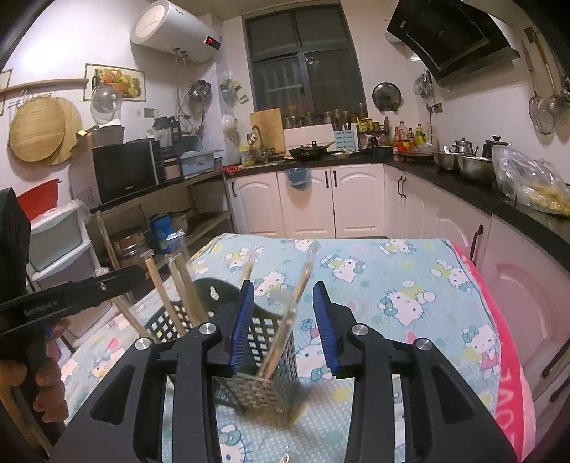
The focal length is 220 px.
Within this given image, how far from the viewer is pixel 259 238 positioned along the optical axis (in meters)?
0.733

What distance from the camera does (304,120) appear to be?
6.544ft

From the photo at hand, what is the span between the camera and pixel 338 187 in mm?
1576

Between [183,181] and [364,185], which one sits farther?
[364,185]

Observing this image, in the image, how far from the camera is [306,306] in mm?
393

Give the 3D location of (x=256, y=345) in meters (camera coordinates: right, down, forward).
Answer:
(-0.032, 0.134, 0.238)

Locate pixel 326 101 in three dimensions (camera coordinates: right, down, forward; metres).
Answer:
(0.443, -1.349, 1.901)

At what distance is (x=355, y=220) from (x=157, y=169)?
1.426 meters

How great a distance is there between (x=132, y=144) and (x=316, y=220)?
1.397 meters

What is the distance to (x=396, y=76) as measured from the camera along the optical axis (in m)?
1.501

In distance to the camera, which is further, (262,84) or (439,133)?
(262,84)

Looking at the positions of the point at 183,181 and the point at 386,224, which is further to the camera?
the point at 386,224

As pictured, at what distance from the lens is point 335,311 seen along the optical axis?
0.288ft

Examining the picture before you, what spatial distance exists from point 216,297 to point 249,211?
1.615 m

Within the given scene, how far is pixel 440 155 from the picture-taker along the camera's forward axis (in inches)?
24.81

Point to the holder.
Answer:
[265,359]

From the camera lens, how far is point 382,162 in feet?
4.686

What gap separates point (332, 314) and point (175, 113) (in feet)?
6.755

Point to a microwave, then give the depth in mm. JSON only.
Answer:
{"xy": [124, 171], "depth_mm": 807}
